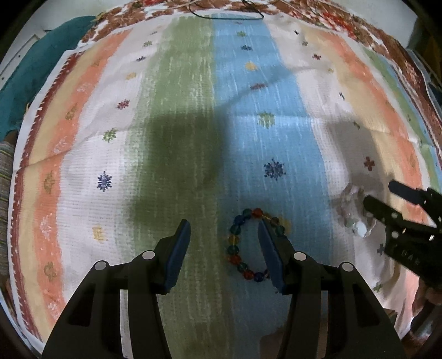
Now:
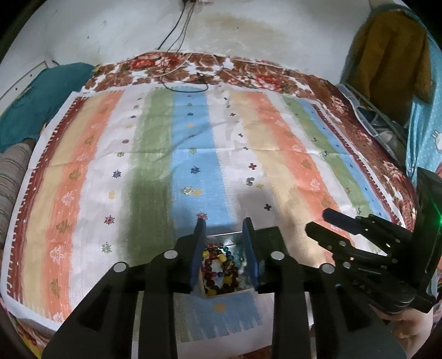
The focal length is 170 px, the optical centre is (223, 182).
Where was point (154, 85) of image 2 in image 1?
[179, 15]
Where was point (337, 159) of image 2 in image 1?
[428, 153]
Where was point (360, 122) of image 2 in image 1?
[430, 101]
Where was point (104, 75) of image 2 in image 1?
[106, 21]
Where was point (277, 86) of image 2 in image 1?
[350, 32]
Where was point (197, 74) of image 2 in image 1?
[243, 1]
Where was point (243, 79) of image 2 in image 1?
[308, 14]
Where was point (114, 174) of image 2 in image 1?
[99, 183]
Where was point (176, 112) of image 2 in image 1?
[220, 44]
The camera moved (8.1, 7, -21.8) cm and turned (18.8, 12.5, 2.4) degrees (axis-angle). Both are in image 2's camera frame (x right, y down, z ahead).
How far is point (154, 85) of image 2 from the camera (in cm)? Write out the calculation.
Same point in image 1: (179, 15)
Lens distortion: too large to triangulate
Estimated depth: about 59.5 cm
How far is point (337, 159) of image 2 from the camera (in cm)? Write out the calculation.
Same point in image 1: (428, 153)
Lens distortion: too large to triangulate
Estimated depth: about 54.3 cm
